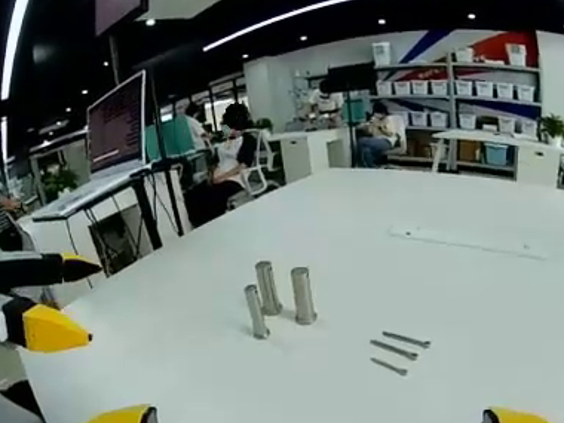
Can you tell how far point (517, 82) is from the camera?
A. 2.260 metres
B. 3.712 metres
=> B.
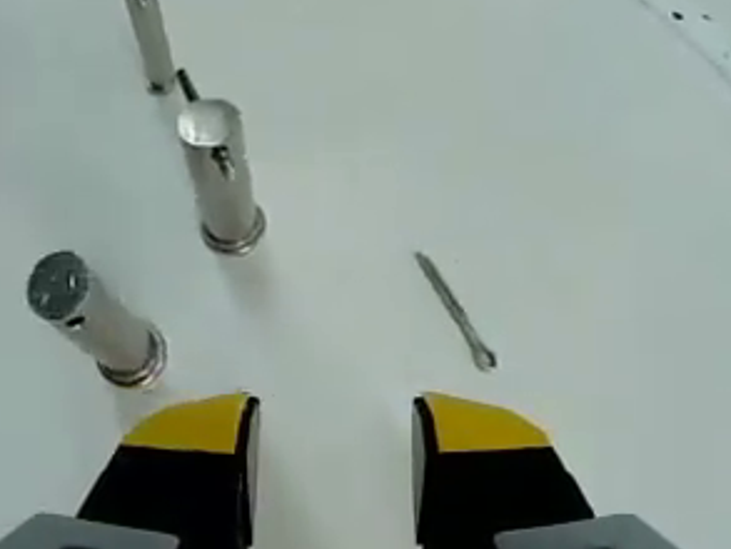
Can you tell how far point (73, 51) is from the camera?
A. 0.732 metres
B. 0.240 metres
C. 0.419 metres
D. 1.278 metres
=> B.
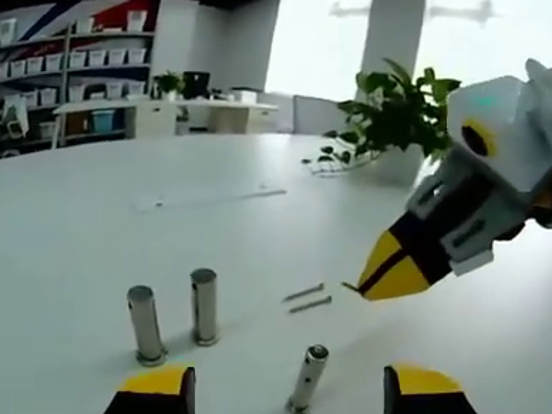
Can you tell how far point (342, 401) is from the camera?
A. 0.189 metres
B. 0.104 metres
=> A.
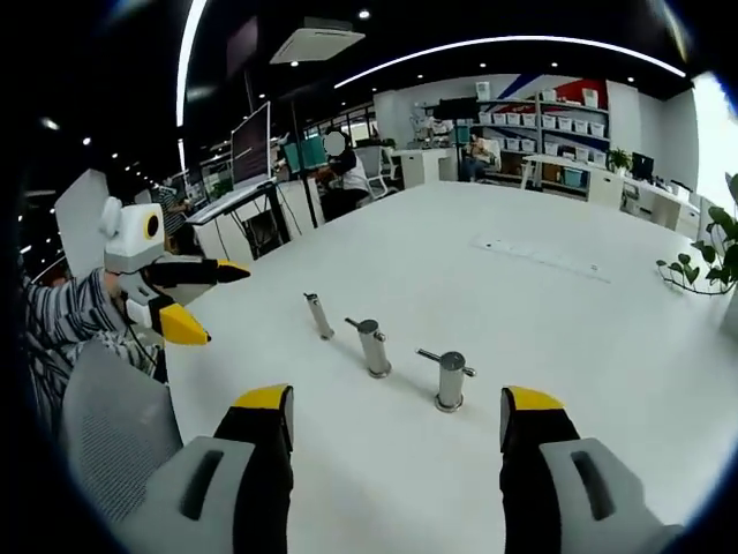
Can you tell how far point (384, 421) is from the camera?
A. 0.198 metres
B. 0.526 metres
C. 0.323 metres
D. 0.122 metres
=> A.
